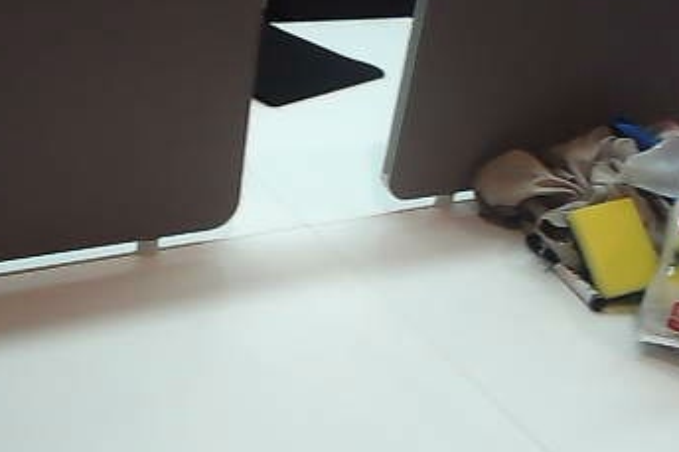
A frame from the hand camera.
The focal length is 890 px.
Operator: What's the grasp width for the yellow sponge?
[A] 2.1 centimetres
[B] 3.9 centimetres
[C] 7.3 centimetres
[D] 13.7 centimetres
Robot: [C] 7.3 centimetres
Operator: Can you estimate how long the yellow sponge is?
[A] 10.3 centimetres
[B] 21.9 centimetres
Robot: [A] 10.3 centimetres
Operator: Tell me the distance between the camera and the yellow sponge.
[A] 97.8 centimetres
[B] 275.6 centimetres
[C] 138.1 centimetres
[D] 195.1 centimetres
Robot: [A] 97.8 centimetres
